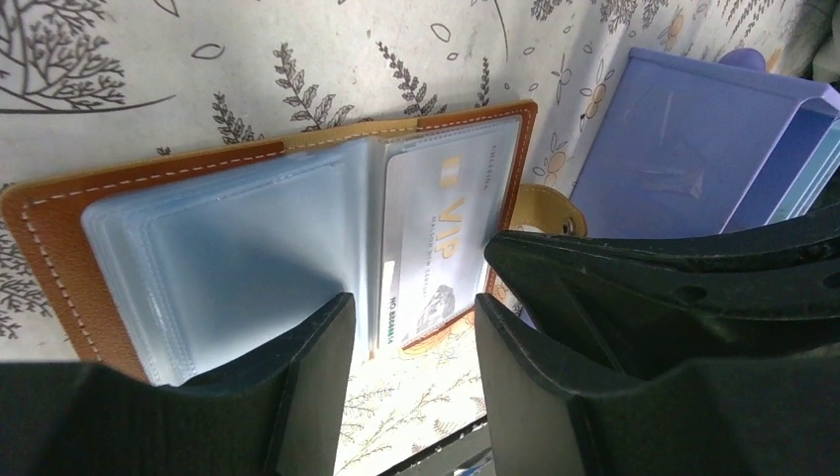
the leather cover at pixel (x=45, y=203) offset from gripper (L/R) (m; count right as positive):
-0.076
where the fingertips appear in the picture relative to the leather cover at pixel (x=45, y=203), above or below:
below
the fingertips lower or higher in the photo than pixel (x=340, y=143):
lower
